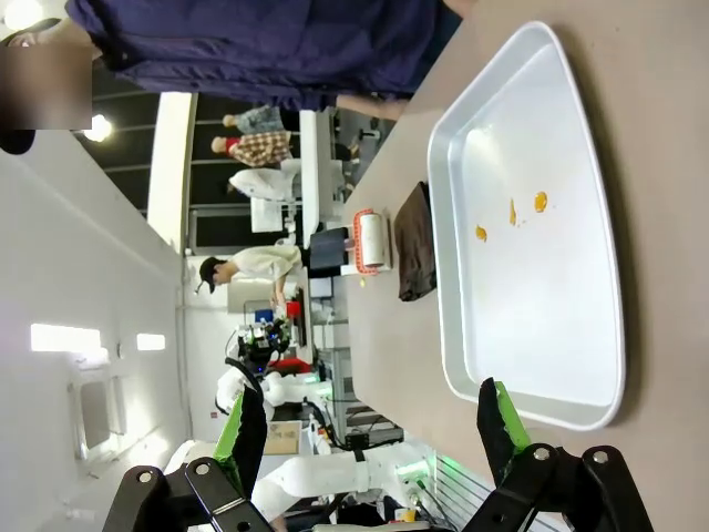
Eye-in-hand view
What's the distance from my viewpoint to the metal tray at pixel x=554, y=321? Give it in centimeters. 34 cm
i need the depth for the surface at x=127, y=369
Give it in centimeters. 340 cm
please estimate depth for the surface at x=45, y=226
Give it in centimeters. 217 cm
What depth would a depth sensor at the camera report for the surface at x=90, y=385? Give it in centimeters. 259 cm
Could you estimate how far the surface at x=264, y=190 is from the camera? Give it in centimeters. 466 cm
